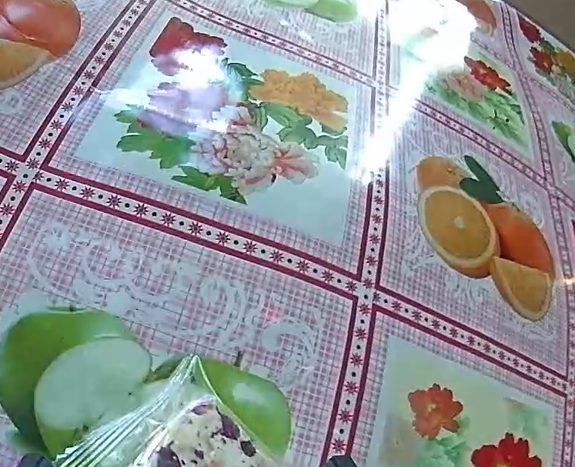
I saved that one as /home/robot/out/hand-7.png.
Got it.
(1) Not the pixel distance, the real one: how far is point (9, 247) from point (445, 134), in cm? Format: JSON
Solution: {"result_cm": 20.4}
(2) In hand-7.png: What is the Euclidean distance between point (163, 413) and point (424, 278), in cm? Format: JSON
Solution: {"result_cm": 11.0}
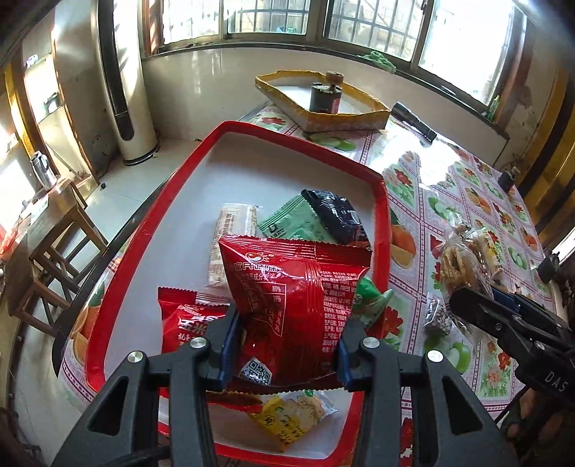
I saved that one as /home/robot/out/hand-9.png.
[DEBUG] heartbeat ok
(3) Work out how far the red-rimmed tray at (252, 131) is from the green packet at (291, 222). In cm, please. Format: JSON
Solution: {"result_cm": 12.4}
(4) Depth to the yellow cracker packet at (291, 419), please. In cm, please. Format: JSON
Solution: {"result_cm": 12.0}
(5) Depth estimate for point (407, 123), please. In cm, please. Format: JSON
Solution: {"result_cm": 50.0}
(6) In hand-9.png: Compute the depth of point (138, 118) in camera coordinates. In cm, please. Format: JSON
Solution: {"result_cm": 124.5}
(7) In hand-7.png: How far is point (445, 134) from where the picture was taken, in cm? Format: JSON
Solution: {"result_cm": 23.3}
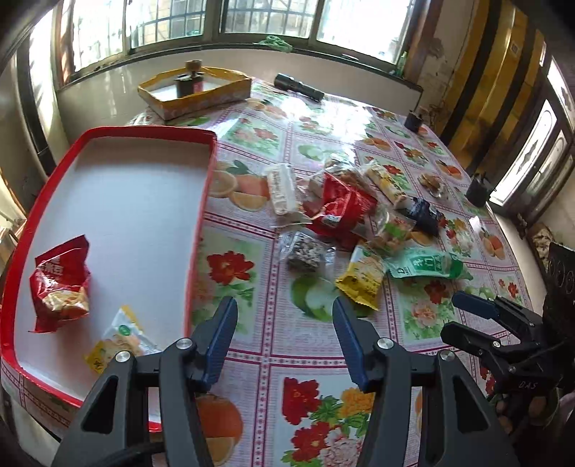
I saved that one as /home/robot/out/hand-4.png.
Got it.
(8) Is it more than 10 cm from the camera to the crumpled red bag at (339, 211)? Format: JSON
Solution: {"result": true}
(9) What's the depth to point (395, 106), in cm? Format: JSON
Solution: {"result_cm": 112.1}
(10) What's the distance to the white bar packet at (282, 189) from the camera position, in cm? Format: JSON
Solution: {"result_cm": 24.5}
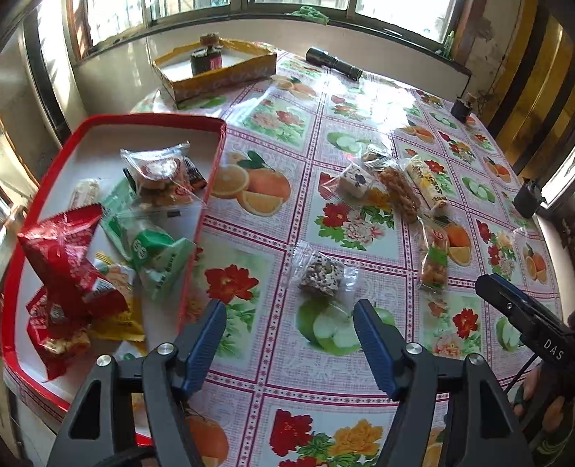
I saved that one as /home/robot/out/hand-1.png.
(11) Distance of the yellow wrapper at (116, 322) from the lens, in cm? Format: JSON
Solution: {"result_cm": 12.5}
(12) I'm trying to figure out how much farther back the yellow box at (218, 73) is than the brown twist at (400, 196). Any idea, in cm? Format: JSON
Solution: {"result_cm": 4.4}
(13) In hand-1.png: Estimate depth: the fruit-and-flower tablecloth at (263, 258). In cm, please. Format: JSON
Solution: {"result_cm": 19.6}
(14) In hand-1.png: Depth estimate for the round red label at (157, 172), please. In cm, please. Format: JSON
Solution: {"result_cm": 14.4}
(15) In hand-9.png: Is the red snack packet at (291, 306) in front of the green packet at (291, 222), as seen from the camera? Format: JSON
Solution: {"result": true}
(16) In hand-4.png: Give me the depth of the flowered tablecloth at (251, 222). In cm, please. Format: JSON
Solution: {"result_cm": 22.7}
